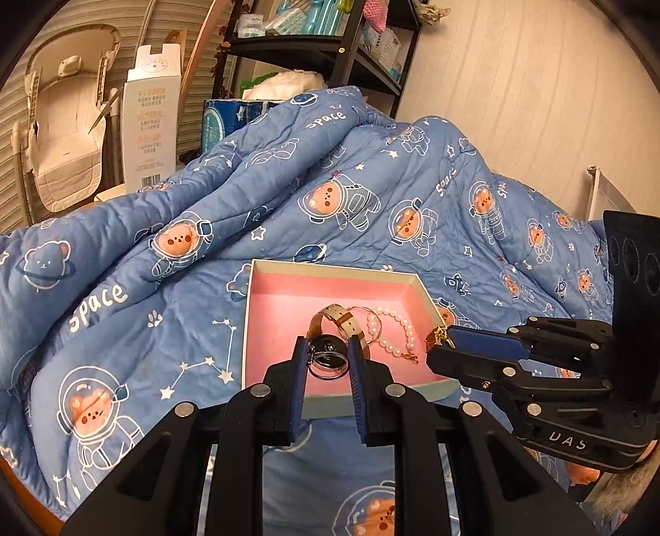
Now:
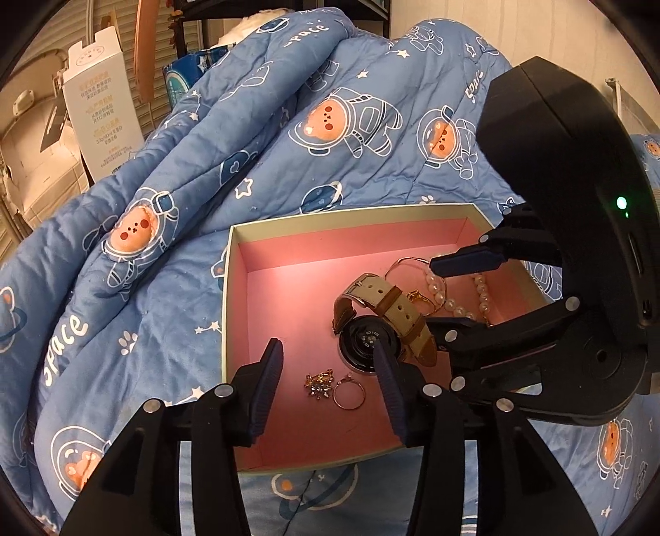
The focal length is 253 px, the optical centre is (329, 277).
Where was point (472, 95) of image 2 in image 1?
[441, 189]
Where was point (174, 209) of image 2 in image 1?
[211, 235]
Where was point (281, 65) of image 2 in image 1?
[304, 145]
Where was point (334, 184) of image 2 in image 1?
[321, 246]
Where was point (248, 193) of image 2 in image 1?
[260, 238]
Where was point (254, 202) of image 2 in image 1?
[263, 245]
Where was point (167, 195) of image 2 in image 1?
[208, 223]
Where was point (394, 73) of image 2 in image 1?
[382, 170]
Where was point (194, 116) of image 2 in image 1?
[229, 163]
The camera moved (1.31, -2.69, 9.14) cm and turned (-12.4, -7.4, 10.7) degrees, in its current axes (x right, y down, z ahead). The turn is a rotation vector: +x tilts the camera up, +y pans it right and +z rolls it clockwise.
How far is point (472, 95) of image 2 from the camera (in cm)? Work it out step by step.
Same point in image 1: (441, 189)
Lens distortion: too large to triangulate
Estimated depth ≈ 23.1 cm
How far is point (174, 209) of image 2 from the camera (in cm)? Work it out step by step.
Same point in image 1: (211, 235)
Lens distortion: too large to triangulate
Estimated depth ≈ 17.1 cm
